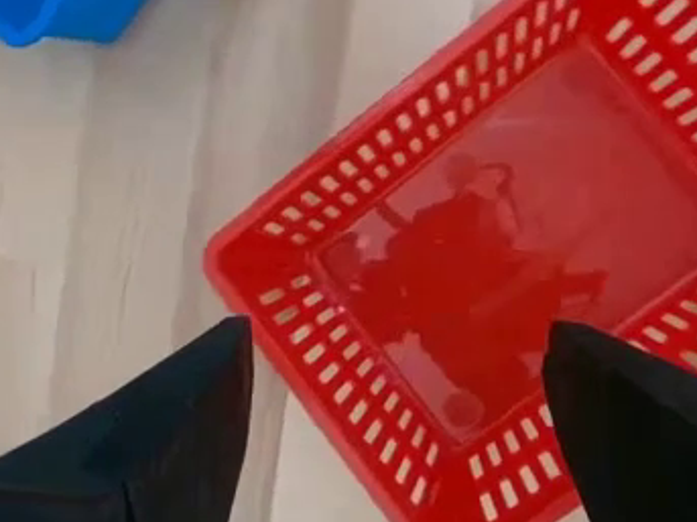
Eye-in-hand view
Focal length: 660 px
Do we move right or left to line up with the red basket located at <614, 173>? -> Right.
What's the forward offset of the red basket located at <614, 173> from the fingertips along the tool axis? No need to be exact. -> ~5 inches.
